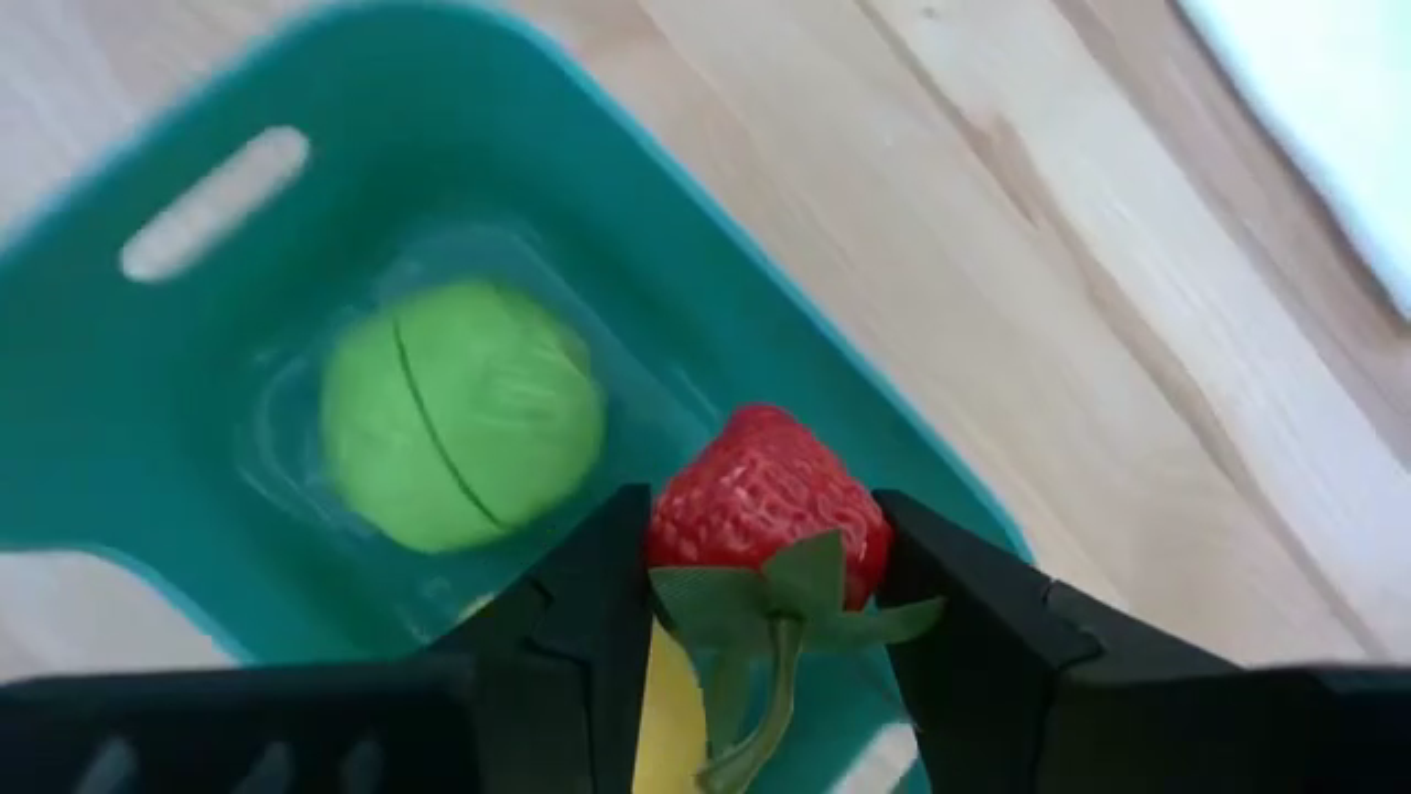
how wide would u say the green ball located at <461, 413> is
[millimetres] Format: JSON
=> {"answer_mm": 49}
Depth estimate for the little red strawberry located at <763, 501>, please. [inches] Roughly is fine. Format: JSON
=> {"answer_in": 3}
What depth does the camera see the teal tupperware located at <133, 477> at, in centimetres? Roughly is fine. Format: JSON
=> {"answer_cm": 12}
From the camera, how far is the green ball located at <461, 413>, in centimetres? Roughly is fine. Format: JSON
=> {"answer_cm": 12}
